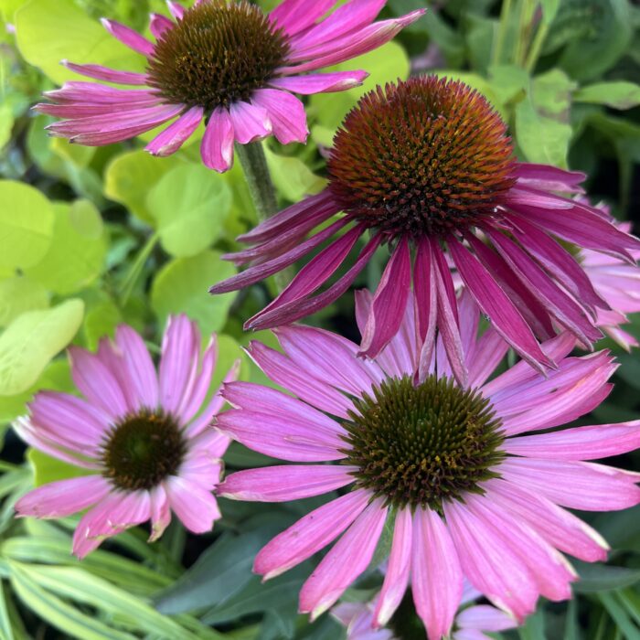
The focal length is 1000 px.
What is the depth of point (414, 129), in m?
0.219
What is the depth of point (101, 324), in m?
0.305
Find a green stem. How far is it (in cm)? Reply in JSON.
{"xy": [261, 191], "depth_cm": 24.2}
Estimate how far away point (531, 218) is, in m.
0.224
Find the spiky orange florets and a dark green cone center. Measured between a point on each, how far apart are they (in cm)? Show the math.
Spiky orange florets: at (421, 158), depth: about 21.9 cm
Dark green cone center: at (423, 442), depth: about 22.2 cm
Gap in the image plane: about 6.2 cm
Depth gap = 22.2 - 21.9 = 0.3 cm
Distance = sqrt(gap in the image plane^2 + depth gap^2) = sqrt(6.2^2 + 0.3^2) = 6.2 cm
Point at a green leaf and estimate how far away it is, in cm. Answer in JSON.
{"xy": [215, 574], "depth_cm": 26.2}
